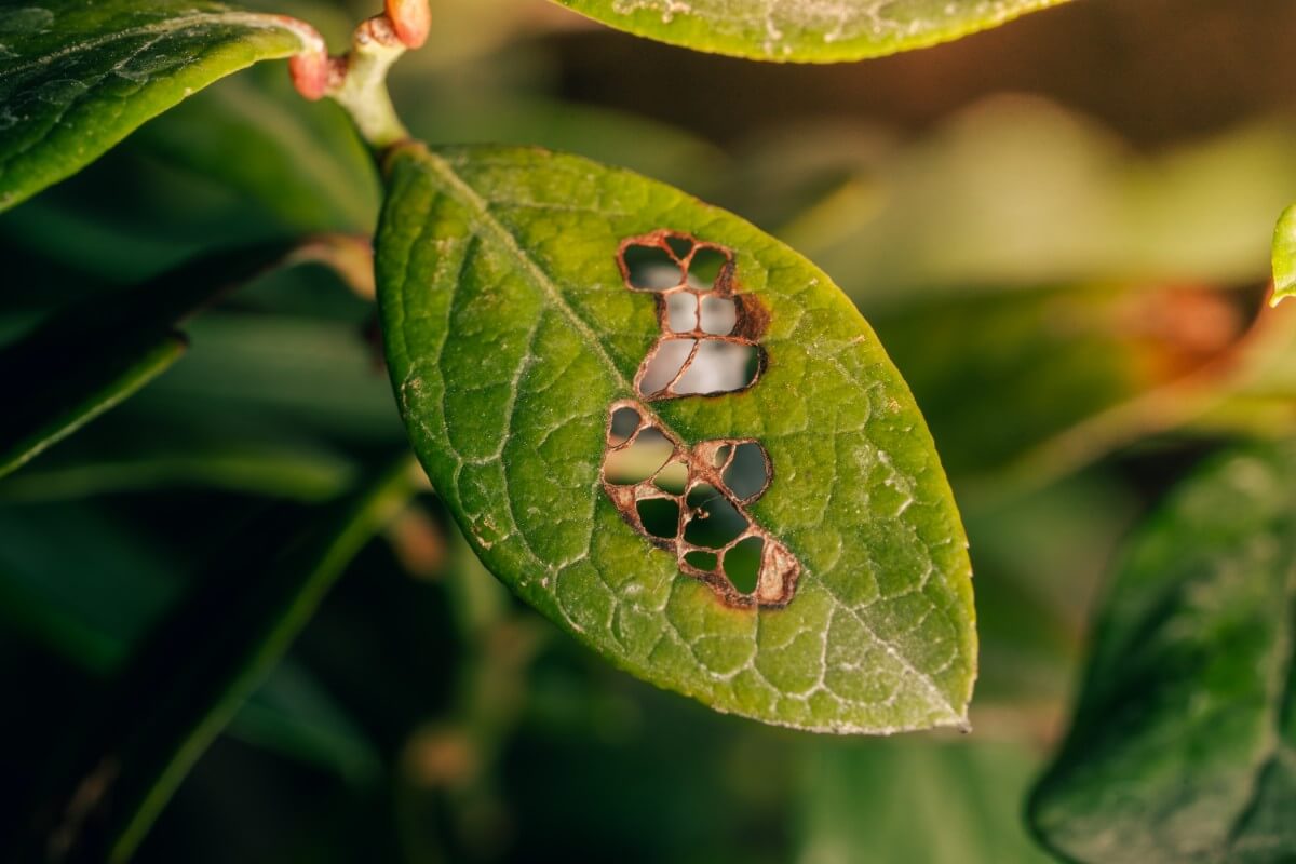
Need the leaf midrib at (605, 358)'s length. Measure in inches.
Approx. 1.6 in.
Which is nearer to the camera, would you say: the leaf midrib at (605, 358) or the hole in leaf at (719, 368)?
The leaf midrib.
